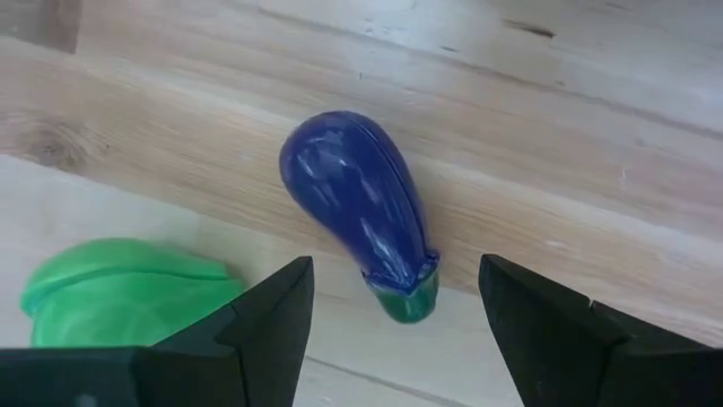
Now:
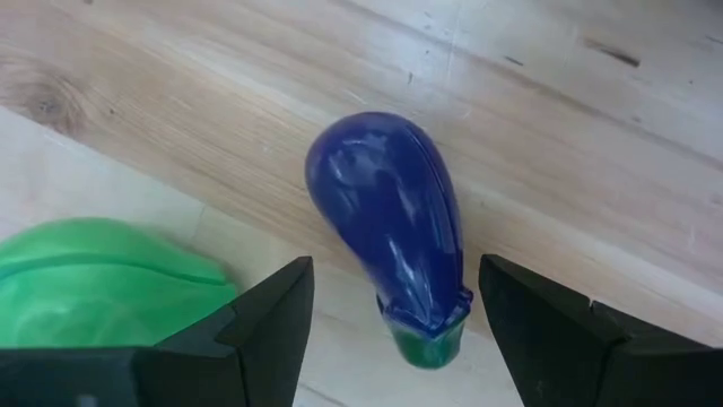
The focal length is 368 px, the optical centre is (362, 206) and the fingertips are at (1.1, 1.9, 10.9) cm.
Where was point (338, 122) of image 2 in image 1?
[302, 125]
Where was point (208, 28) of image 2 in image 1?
[178, 59]
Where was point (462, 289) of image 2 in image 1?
[428, 250]
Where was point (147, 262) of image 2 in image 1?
[157, 268]
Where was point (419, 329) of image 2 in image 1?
[397, 289]
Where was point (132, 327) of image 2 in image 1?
[153, 323]
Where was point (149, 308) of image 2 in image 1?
[165, 305]
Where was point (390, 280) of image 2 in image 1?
[369, 256]
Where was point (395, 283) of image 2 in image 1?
[374, 257]
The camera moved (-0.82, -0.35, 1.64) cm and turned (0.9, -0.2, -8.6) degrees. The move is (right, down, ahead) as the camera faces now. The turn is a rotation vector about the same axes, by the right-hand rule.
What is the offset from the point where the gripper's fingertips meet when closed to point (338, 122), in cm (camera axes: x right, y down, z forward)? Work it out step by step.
Same point in image 1: (302, 125)
Lens distortion: small
With the camera's turn undone = (302, 125) rotated by (-0.9, 0.2, 8.6) degrees = (316, 123)
Parallax in x = 316 − 338 = -22 px
Pixels from centre = 316 − 362 = -46 px
Depth = (focal length × move right − pixels from centre × move ahead) ÷ parallax = (368 × (-0.82) − (-46) × 1.64) ÷ (-22) = (-301.76 − (-75.44)) ÷ (-22) = -226.32 ÷ (-22) = 10.3 cm
Right of the camera = (x − centre x) × depth ÷ focal length = (338 − 362) × 10.3 ÷ 368 = -0.7 cm
Down from the camera = (y − centre y) × depth ÷ focal length = (122 − 206) × 10.3 ÷ 368 = -2.4 cm
Offset = (right, down, depth) − fingertips = (-0.7, -2.4, 10.3) − (1.1, 1.9, 10.9) = (-1.8, -4.3, -0.6) cm
Between the fingers? no
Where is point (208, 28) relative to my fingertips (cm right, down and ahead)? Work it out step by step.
Same point in image 1: (178, 59)
Lens distortion: small, but the shift is too small to rely on once the turn is undone
Depth by eye ≈ 11.6 cm
Right of the camera = (x − centre x) × depth ÷ focal length = (208 − 362) × 11.6 ÷ 368 = -4.9 cm
Down from the camera = (y − centre y) × depth ÷ focal length = (28 − 206) × 11.6 ÷ 368 = -5.6 cm
Offset = (right, down, depth) − fingertips = (-4.9, -5.6, 11.6) − (1.1, 1.9, 10.9) = (-6.0, -7.5, 0.7) cm
Between the fingers? no
